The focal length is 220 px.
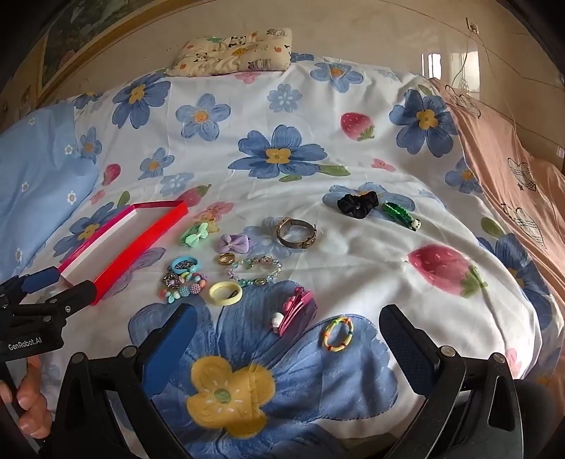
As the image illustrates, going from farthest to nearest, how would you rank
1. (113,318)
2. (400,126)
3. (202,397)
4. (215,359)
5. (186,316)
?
(400,126) → (113,318) → (215,359) → (202,397) → (186,316)

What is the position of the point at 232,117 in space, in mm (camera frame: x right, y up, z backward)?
(-176, 401, -603)

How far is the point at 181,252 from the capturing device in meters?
0.31

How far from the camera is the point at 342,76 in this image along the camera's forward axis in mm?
562

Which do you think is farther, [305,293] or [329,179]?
[329,179]

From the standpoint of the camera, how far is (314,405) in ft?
0.43

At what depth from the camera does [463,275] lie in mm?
214

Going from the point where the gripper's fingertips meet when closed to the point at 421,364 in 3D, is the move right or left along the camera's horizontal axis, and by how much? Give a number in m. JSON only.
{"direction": "right", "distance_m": 0.050}

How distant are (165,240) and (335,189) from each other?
13.97 inches

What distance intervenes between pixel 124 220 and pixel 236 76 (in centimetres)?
55.5

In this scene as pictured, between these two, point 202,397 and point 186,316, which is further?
point 202,397

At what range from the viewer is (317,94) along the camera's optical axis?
0.59 metres

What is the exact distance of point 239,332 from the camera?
0.18 metres

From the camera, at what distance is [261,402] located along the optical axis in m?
0.14

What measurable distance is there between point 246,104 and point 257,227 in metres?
0.49

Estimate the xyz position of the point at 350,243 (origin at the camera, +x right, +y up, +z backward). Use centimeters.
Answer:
(9.1, -0.2, -30.2)

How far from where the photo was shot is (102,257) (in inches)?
13.00

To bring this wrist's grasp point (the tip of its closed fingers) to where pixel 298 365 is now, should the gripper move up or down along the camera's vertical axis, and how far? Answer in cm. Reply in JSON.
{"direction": "down", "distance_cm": 6.4}

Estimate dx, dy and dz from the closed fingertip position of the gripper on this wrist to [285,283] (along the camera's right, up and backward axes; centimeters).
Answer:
(-0.3, -1.0, -11.0)

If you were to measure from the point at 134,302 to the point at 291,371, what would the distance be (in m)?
0.21

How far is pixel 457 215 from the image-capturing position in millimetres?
420

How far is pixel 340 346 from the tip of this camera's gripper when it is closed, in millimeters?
77

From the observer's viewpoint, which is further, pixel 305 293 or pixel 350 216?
pixel 350 216

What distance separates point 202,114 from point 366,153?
1.777ft

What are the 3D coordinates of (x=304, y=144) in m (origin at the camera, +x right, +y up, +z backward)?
(0.056, 0.306, -0.639)

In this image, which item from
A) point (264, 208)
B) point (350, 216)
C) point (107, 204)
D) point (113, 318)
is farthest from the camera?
point (107, 204)

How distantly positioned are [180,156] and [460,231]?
0.79 meters
